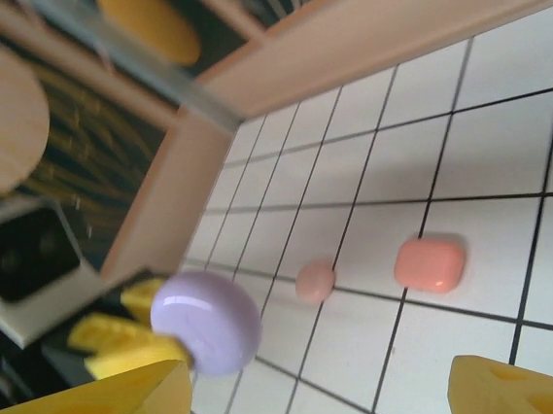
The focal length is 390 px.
Query: Verify: TCP axis passes within 3 cm of the purple charging case at (206, 323).
Result: no
Query: camera to the coral case at (430, 263) distance pls
Result: Maybe 31.7 cm.
Query: Would you say the pale pink case at (315, 280) is less than 20 cm from the gripper's fingertips?
Result: no
Query: I'd like the distance from the camera to the purple charging case at (206, 323).
Result: 15.0 cm, roughly.
